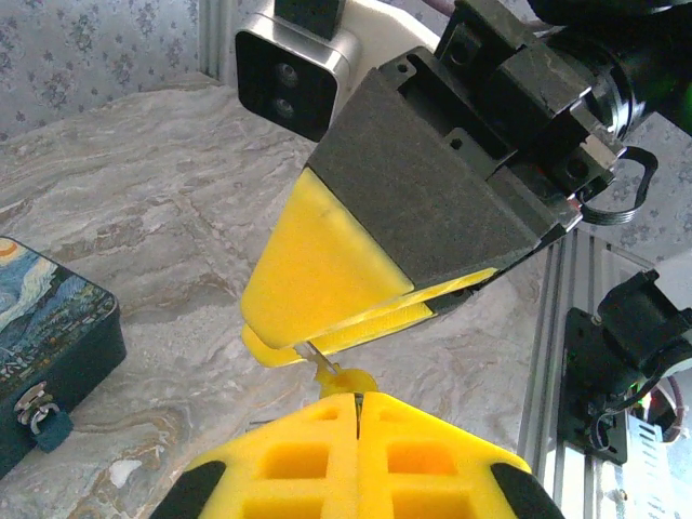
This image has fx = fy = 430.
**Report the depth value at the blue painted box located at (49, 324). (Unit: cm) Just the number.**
30.5

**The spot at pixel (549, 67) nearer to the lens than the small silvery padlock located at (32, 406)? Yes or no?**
yes

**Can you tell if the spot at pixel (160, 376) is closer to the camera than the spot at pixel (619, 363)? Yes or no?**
yes

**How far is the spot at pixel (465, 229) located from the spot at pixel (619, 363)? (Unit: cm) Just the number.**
44.0

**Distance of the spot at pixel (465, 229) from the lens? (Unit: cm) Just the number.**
9.4

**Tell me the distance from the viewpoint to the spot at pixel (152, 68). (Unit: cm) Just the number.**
71.4

